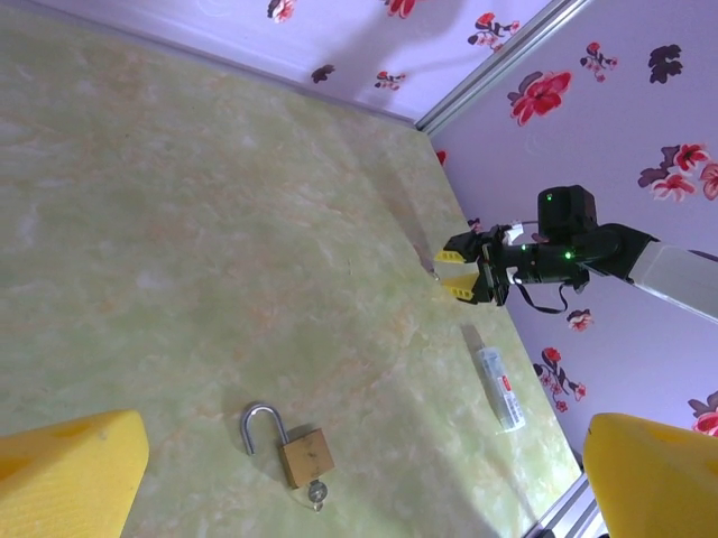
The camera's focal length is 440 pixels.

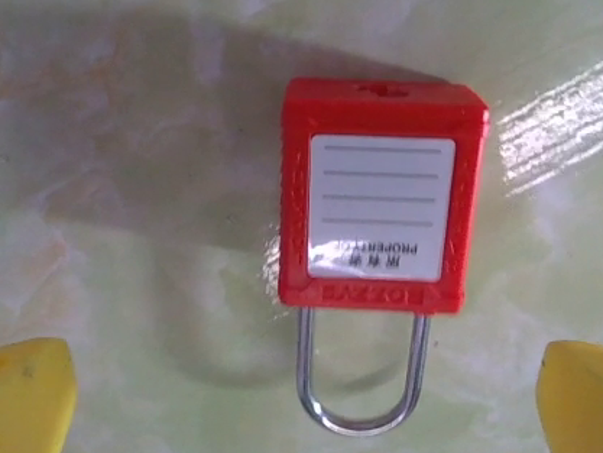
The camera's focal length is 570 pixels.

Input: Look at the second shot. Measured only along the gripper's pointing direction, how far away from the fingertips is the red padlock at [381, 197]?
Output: 2.4 cm
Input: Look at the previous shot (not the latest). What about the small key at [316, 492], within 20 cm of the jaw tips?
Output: No
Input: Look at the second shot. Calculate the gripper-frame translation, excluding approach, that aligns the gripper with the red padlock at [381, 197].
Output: 1.4 cm to the right, 1.2 cm up
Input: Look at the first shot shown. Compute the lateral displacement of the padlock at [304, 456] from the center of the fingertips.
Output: 5.5 cm to the left
